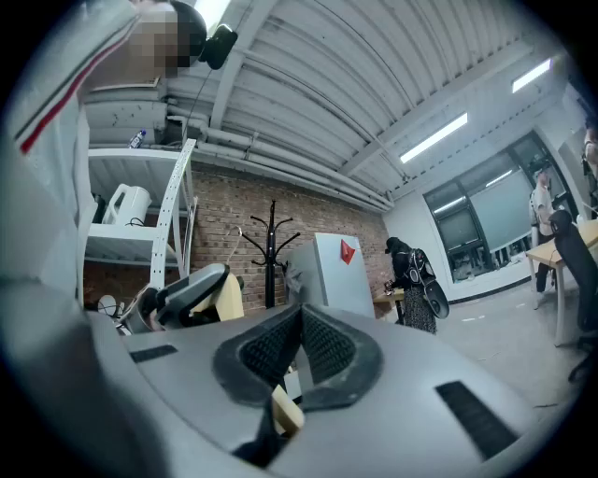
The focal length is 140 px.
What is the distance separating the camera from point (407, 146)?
5.821 feet

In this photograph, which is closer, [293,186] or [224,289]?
[224,289]

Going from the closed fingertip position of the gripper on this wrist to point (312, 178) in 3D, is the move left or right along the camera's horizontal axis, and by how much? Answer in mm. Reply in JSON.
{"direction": "right", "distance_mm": 190}

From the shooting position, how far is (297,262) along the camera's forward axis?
1135 millimetres

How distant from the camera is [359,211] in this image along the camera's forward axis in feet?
9.348

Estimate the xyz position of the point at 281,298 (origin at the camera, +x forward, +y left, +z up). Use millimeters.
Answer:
(1332, 174, -606)

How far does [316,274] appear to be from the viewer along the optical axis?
945 millimetres

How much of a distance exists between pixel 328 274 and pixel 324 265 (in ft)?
0.219

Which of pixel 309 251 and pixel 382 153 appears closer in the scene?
pixel 309 251

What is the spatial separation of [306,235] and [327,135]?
1.407 meters

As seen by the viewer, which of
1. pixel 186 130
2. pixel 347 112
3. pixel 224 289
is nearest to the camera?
pixel 224 289

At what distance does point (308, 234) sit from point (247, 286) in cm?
97.4

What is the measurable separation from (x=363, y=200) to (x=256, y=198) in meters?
2.161

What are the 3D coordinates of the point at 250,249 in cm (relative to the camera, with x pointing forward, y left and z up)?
(133.5, 47.1, -12.2)

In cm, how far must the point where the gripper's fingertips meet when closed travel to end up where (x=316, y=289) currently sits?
89.0

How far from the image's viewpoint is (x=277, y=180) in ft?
6.082

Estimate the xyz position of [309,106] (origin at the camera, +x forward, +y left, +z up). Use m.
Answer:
(1.277, -0.120, 1.493)

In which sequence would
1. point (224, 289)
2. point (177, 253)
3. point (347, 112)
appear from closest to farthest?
point (224, 289), point (177, 253), point (347, 112)

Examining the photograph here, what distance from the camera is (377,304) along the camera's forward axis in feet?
7.227

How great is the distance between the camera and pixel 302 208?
191.9cm

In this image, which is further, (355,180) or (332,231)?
(355,180)

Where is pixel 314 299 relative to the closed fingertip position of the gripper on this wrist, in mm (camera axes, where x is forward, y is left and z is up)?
(834, -113, -382)

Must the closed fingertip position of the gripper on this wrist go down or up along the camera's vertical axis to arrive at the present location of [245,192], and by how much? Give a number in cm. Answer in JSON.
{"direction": "up", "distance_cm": 56.1}

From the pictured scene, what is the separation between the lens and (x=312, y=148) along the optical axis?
1867 millimetres

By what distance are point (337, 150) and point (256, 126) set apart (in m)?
1.218

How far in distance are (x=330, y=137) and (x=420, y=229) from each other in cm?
287.7

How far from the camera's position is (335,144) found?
1.820 m
